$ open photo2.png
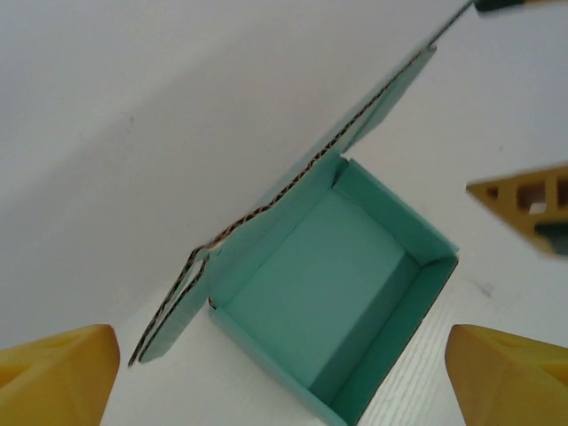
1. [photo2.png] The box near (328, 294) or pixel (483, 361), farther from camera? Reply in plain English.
The box near (328, 294) sits farther back.
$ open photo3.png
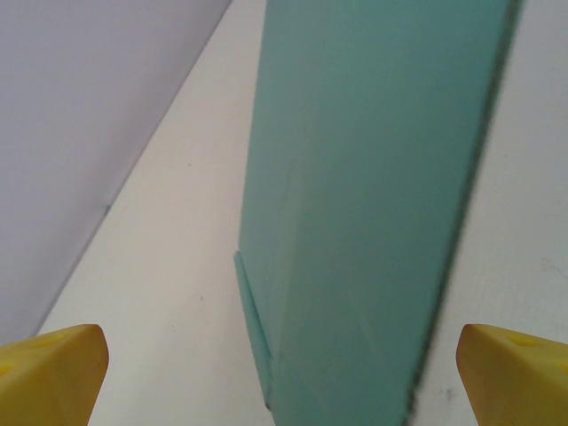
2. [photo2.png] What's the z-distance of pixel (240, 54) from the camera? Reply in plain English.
It's about 12.3 inches away.
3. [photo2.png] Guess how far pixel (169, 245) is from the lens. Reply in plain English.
Approximately 9.7 inches.
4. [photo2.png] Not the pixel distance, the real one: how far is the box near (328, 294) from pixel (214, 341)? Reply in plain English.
Looks like 3.5 inches.
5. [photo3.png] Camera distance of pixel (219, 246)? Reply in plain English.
12.9 inches, roughly.
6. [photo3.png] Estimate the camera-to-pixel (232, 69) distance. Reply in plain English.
About 17.9 inches from the camera.
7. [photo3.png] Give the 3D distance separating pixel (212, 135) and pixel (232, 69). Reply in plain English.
Straight line: 4.1 inches.
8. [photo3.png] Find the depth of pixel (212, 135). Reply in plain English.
16.3 inches.
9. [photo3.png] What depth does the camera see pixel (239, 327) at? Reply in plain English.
About 10.9 inches.
